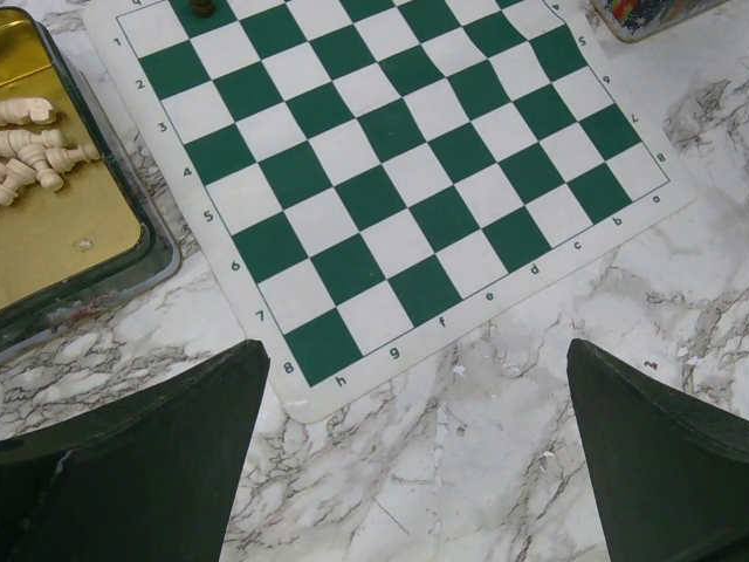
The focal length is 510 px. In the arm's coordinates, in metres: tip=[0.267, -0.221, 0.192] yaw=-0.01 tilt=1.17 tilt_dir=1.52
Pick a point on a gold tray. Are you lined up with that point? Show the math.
Gold tray: pixel (36, 240)
Spot straight below the gripper: (393, 399)
Gap right in the image ≈ -0.223 m
Gap up in the image ≈ 0.092 m
Image right, in the arm's axes = (cos(yaw), sin(yaw)) = (cos(-0.01), sin(-0.01)) = (1.000, -0.010)
Image up, in the arm's axes = (-sin(yaw), cos(yaw)) = (0.010, 1.000)
Move = gap right × image right + gap up × image up = -0.223 × (1.000, -0.010) + 0.092 × (0.010, 1.000) = (-0.222, 0.094) m
New position = tip + move = (0.267, -0.221) + (-0.222, 0.094) = (0.045, -0.127) m
Length of the move = √((-0.222)² + 0.094²) = 0.241 m
Lined up (within 0.02 m)? 0.241 ≥ 0.02, so no
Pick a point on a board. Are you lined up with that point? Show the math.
Board: pixel (412, 155)
Spot straight below the gripper: (393, 399)
Gap right in the image ≈ 0.008 m
Gap up in the image ≈ 0.168 m
Image right, in the arm's axes = (cos(yaw), sin(yaw)) = (cos(-0.01), sin(-0.01)) = (1.000, -0.010)
Image up, in the arm's axes = (-sin(yaw), cos(yaw)) = (0.010, 1.000)
Move = gap right × image right + gap up × image up = 0.008 × (1.000, -0.010) + 0.168 × (0.010, 1.000) = (0.010, 0.168) m
New position = tip + move = (0.267, -0.221) + (0.010, 0.168) = (0.277, -0.053) m
Length of the move = √(0.010² + 0.168²) = 0.168 m
Lined up (within 0.02 m)? 0.168 ≥ 0.02, so no
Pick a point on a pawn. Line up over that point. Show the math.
Pawn: pixel (33, 151)
Spot straight below the gripper: (393, 399)
Gap right in the image ≈ -0.225 m
Gap up in the image ≈ 0.144 m
Image right, in the arm's axes = (cos(yaw), sin(yaw)) = (cos(-0.01), sin(-0.01)) = (1.000, -0.010)
Image up, in the arm's axes = (-sin(yaw), cos(yaw)) = (0.010, 1.000)
Move = gap right × image right + gap up × image up = -0.225 × (1.000, -0.010) + 0.144 × (0.010, 1.000) = (-0.224, 0.146) m
New position = tip + move = (0.267, -0.221) + (-0.224, 0.146) = (0.043, -0.075) m
Length of the move = √((-0.224)² + 0.146²) = 0.267 m
Lined up before moving (within 0.02 m)? 0.267 ≥ 0.02, so no
